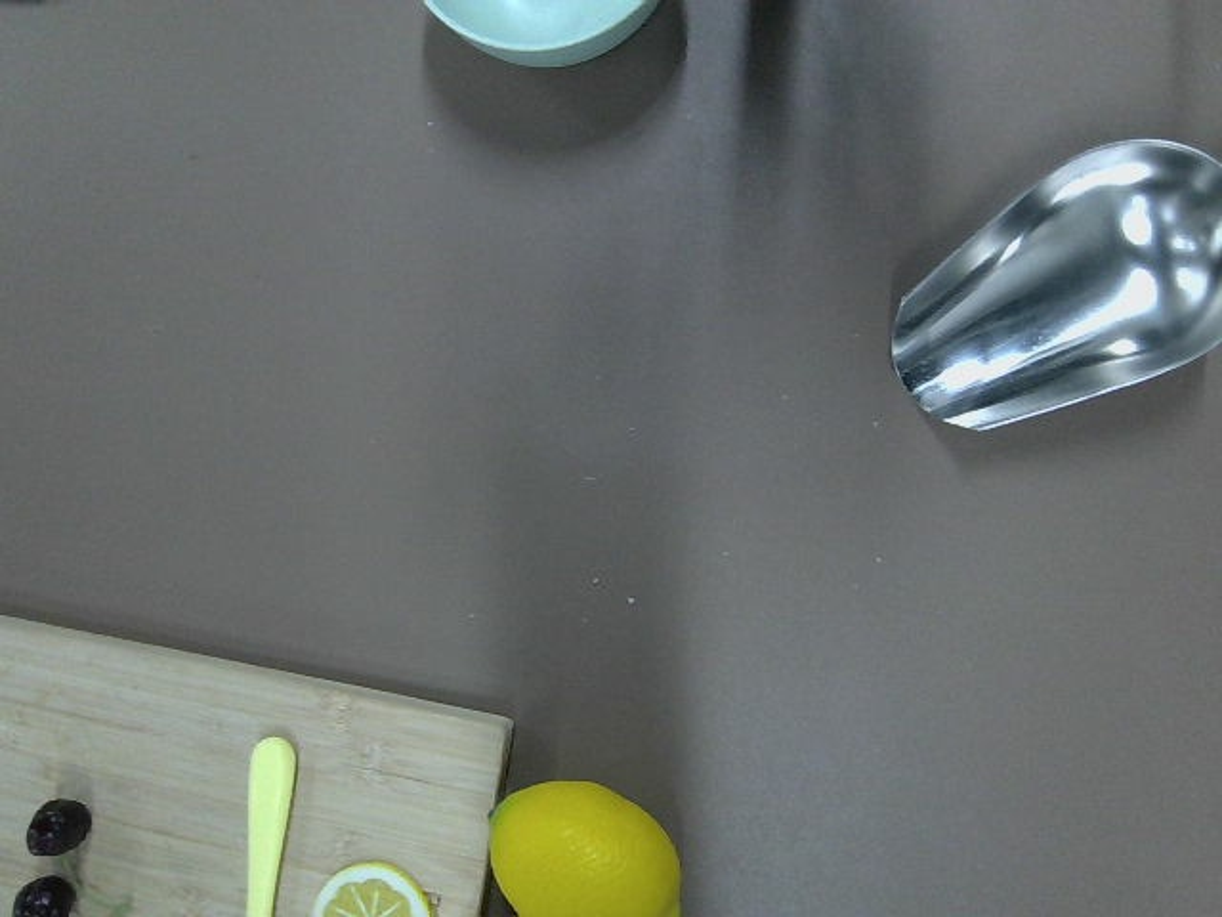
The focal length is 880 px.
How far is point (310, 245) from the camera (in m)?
0.459
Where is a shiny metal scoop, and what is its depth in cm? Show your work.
Pixel: (1083, 291)
Edges: (1032, 188), (1100, 393)
Size in the image = sqrt((1100 - 1032)**2 + (393 - 188)**2) = 216 px
True size ~ 9.3 cm
Distance = focal length * true size / size in the image = 880 * 9.3 / 216 = 37.9 cm
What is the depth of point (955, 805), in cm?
40.1
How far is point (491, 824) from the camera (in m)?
0.398
